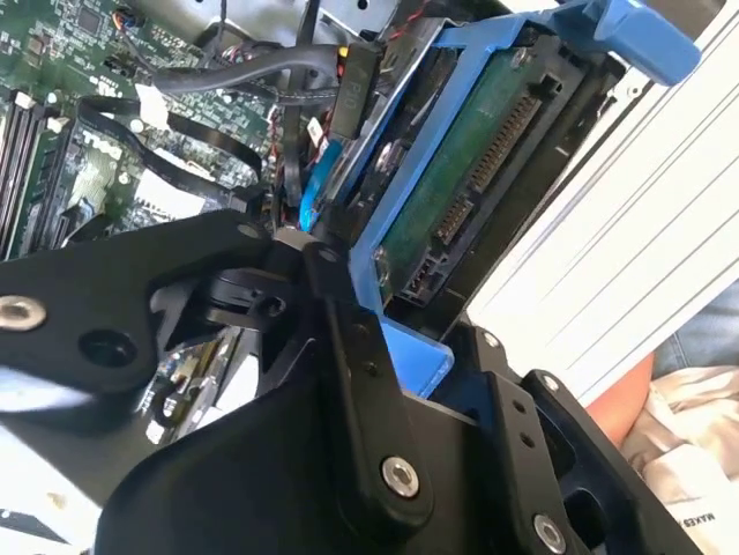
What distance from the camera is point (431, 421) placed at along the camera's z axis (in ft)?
0.29

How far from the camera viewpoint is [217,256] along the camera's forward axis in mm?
95

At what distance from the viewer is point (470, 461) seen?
0.273 feet

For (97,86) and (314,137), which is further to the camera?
(97,86)

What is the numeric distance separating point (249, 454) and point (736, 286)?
80.9 centimetres

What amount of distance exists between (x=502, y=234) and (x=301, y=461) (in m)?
0.08

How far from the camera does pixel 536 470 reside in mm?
80

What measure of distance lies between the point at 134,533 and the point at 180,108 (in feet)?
1.00

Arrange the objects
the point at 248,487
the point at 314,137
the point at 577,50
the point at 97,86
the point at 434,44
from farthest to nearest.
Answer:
the point at 97,86
the point at 314,137
the point at 434,44
the point at 577,50
the point at 248,487

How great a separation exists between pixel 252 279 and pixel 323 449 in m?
0.05

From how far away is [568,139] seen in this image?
0.353ft

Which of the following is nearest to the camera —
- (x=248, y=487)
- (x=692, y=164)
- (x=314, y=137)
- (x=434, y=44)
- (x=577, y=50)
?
(x=248, y=487)

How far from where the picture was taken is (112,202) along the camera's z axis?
334 millimetres

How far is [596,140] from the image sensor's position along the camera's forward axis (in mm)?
174

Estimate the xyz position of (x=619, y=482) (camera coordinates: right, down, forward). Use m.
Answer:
(0.051, 0.042, 0.091)

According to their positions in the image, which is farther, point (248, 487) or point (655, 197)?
point (655, 197)

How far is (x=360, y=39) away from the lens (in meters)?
0.22

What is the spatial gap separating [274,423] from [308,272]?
4.5cm

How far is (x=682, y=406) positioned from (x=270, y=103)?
0.67 metres

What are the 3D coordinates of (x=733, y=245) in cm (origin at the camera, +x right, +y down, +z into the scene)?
(31.3, -2.7, 38.7)

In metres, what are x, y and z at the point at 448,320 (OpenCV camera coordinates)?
(0.022, 0.012, 0.126)

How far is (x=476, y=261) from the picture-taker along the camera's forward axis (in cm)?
12.0

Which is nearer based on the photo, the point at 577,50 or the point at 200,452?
the point at 200,452
